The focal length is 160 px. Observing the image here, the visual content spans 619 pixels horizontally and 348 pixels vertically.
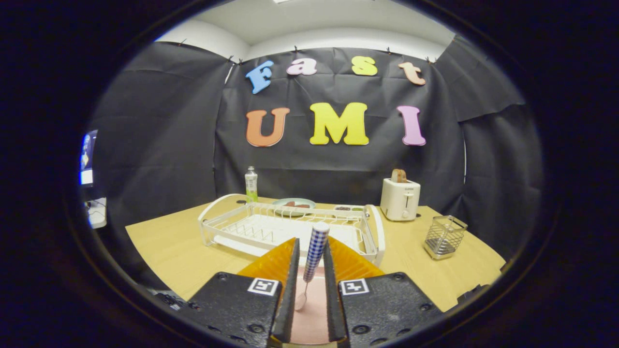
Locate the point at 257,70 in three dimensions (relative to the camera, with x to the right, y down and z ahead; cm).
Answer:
(-46.4, -101.1, 91.3)

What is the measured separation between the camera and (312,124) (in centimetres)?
91.1

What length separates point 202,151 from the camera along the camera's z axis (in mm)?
844

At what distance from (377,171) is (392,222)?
0.412 metres

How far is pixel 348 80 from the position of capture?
853 mm

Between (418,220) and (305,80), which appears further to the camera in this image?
(305,80)

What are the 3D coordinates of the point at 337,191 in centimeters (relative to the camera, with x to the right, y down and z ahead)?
(14.0, 8.9, 90.5)

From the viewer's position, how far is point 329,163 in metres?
0.907

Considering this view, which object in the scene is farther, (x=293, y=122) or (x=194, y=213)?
(x=293, y=122)

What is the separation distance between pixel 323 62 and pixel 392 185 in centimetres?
111.2

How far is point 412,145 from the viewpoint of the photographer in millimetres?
811

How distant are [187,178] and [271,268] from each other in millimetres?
1008

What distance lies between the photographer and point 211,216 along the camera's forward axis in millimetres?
497

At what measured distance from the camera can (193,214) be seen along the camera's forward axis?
18.77 inches

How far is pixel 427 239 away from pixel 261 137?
1.034 m

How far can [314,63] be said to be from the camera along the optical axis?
33.98 inches

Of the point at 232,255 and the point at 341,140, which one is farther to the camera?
the point at 341,140
